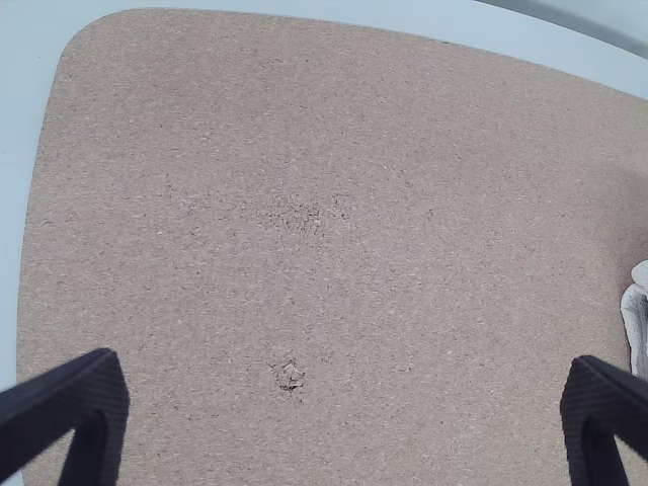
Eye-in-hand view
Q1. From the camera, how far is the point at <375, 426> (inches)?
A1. Roughly 9.1 in

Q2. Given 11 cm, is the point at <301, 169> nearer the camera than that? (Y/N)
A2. N

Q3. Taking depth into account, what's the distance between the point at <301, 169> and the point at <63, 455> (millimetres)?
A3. Roughly 169 mm

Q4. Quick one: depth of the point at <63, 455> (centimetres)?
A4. Roughly 18.5 cm

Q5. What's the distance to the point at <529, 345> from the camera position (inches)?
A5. Roughly 10.5 in

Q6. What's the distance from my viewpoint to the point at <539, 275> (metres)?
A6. Roughly 0.280 m

